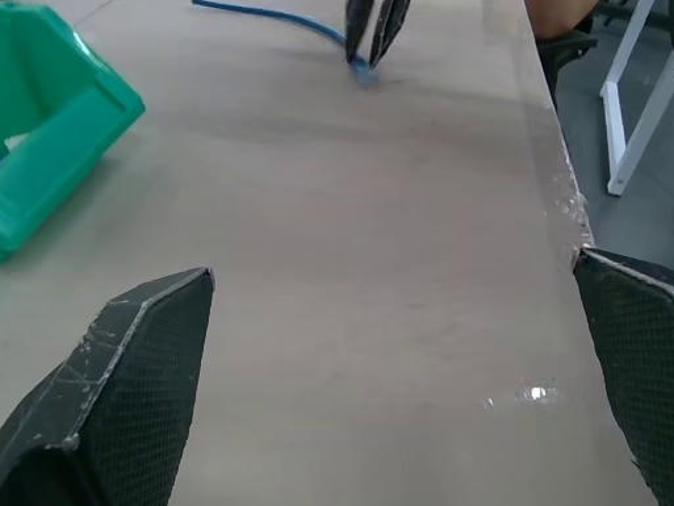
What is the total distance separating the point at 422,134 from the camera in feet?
1.018

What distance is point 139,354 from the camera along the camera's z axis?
69 millimetres

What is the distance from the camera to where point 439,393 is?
0.180 meters

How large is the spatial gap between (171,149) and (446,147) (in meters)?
0.157

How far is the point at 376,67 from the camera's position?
0.378 metres

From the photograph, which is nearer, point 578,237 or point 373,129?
point 578,237

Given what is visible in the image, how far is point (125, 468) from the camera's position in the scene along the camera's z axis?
0.064m

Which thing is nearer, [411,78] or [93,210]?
[93,210]

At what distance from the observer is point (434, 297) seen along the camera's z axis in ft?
0.701

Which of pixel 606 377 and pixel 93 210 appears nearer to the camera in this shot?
pixel 606 377

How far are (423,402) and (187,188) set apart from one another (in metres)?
0.163

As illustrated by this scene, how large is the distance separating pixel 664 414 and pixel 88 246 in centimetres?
23.0

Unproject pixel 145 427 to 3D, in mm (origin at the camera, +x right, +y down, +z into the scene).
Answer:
(-25, 23, 69)

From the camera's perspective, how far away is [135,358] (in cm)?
6.8

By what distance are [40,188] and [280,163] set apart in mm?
116

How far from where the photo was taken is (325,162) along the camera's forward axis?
0.286 m

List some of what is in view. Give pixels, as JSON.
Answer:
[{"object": "blue cable", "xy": [269, 16]}]

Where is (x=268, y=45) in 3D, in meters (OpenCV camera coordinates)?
(-0.053, -0.162, 0.403)
